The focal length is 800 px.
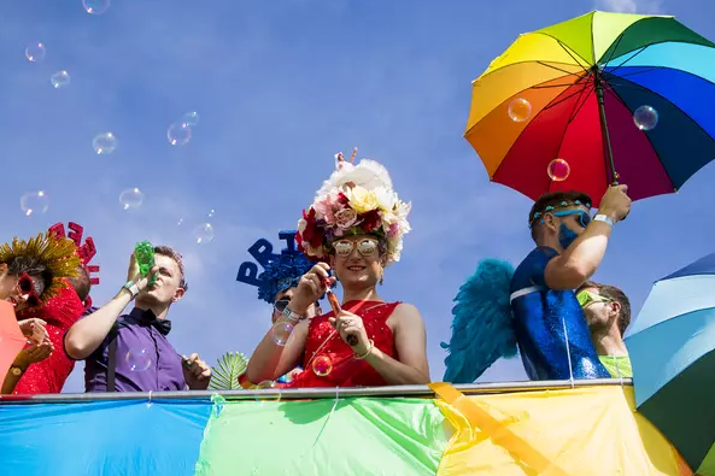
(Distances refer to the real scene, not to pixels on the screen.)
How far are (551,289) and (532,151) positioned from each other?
0.98 m

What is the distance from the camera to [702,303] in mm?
2833

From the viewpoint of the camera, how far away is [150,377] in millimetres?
3915

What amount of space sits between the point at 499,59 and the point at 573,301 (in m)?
1.56

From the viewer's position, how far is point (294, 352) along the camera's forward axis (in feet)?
11.9

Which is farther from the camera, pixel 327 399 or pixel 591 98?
pixel 591 98

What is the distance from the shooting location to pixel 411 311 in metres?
3.58

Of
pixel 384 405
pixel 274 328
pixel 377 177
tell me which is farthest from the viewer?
pixel 377 177

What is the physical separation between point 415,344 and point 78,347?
1519 mm

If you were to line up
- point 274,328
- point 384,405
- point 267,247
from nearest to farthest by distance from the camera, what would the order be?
point 384,405 < point 274,328 < point 267,247

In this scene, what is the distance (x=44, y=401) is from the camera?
3213mm

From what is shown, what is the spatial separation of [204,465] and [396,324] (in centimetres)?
106

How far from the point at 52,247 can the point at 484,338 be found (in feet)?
8.08

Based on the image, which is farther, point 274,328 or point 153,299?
point 153,299

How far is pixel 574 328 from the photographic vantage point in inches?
148

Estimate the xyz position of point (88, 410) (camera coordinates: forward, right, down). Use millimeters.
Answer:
(3136, -1047, 674)

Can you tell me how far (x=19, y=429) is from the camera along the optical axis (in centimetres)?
308

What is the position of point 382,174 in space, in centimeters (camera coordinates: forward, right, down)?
(419, 13, -33)

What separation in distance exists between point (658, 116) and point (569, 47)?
612mm

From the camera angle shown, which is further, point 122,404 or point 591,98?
point 591,98

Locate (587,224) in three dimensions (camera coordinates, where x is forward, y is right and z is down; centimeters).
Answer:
(391, 114, -7)

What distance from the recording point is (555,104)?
14.3ft

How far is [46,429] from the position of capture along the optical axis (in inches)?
121
